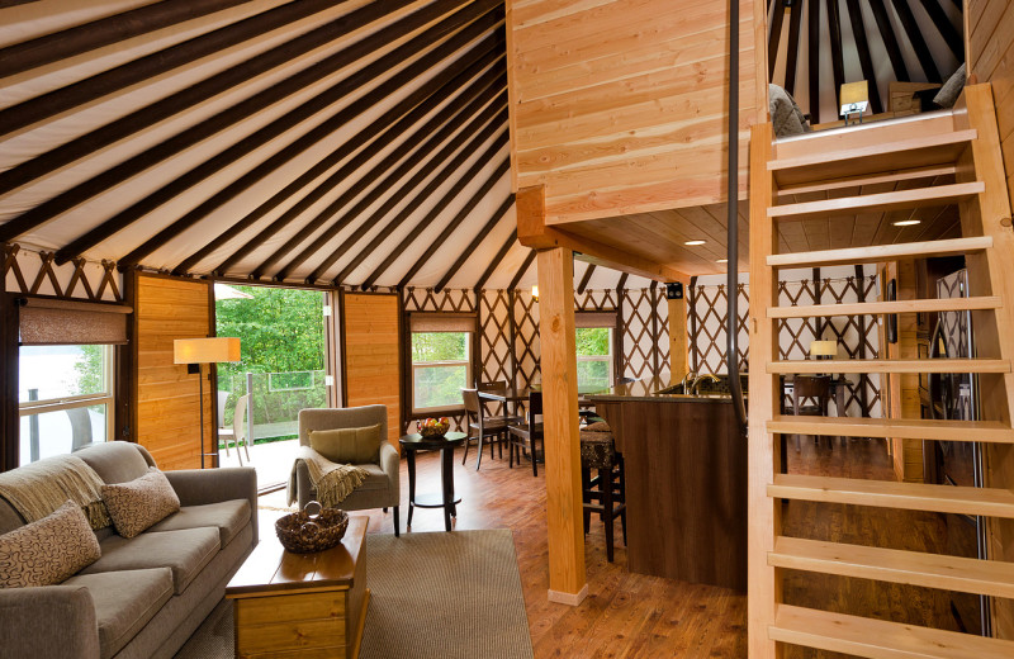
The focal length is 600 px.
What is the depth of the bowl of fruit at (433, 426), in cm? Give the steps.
Edge pixels: (417, 427), (449, 427)
Real size: about 22.4 cm
Apparent size = 449 - 417 = 32 px
Distance = focal length * real size / apparent size = 600 * 22.4 / 32 = 420.0 cm
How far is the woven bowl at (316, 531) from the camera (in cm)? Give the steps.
Edge pixels: (275, 533), (348, 526)
Real size: about 31.5 cm
Apparent size = sqrt((348 - 275)^2 + (533 - 526)^2) = 73 px
Distance = focal length * real size / apparent size = 600 * 31.5 / 73 = 258.9 cm
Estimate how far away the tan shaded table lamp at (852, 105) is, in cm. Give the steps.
Edge pixels: (861, 80), (861, 122)
Real size: about 16.3 cm
Apparent size = 122 - 80 = 42 px
Distance = focal length * real size / apparent size = 600 * 16.3 / 42 = 232.9 cm
